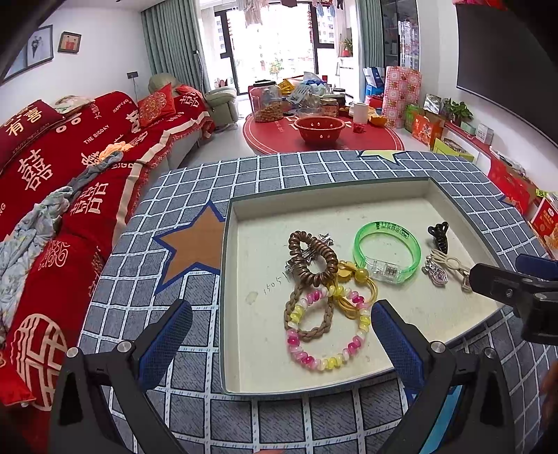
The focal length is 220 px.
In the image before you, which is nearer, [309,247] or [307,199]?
[309,247]

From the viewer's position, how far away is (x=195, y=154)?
182.1 cm

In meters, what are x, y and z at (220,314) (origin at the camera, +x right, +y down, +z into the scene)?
(-0.045, 0.057, 0.150)

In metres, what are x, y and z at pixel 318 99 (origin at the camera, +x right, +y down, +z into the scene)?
(0.199, -0.747, 0.967)

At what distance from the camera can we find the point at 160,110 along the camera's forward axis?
1463mm

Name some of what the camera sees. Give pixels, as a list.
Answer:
- brown coil tie (309, 258)
- yellow cord (359, 276)
- pink-and-yellow bead bracelet (328, 360)

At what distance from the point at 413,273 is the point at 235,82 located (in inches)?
186.54

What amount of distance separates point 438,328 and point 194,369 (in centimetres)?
21.9

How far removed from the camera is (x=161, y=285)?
213mm

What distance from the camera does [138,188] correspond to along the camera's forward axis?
2.791ft

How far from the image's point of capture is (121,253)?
25.5cm

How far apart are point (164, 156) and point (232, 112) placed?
1.306 m

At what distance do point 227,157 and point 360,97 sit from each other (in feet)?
7.876

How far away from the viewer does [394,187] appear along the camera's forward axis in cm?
26.0

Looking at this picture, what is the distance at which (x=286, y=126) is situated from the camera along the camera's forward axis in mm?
879

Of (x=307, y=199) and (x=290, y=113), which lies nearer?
(x=307, y=199)

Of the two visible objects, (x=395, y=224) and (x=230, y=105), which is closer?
(x=395, y=224)

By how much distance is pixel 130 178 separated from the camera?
0.808m
